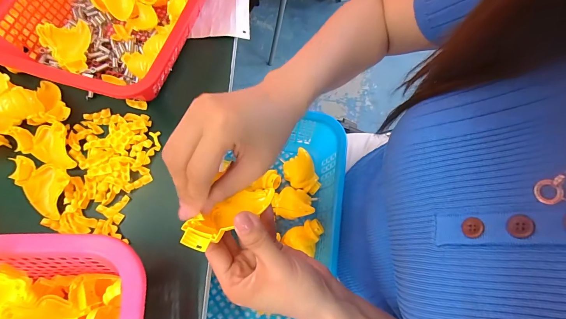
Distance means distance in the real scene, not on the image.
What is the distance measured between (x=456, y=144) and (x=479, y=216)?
0.05 m

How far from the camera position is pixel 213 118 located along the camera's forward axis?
0.622 ft

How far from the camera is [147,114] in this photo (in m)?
0.37

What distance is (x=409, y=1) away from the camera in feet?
1.01

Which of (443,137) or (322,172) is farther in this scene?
(322,172)

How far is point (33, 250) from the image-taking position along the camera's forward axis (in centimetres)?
23.1

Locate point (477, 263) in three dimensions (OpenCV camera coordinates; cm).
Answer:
(11.8, 6.3, 17.5)

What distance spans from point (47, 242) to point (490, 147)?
333 mm

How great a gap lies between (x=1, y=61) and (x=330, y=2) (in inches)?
56.32

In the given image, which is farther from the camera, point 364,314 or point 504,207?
point 364,314

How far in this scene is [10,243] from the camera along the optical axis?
0.763ft

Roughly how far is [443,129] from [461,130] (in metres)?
0.01

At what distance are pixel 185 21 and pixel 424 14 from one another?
0.28 metres

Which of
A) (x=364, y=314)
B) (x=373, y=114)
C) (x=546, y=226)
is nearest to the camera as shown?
(x=546, y=226)

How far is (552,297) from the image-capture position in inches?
5.81

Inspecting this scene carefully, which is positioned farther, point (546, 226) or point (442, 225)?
point (442, 225)

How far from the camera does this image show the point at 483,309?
17.2 centimetres

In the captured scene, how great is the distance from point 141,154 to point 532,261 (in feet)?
1.21

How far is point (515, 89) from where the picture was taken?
0.17 meters

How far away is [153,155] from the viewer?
35.4cm

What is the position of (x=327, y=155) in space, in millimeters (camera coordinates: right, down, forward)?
(73, -6, 473)

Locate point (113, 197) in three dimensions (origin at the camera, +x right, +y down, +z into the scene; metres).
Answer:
(-0.197, 0.044, 0.334)

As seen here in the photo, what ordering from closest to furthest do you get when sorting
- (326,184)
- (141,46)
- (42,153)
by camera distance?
(42,153) < (141,46) < (326,184)
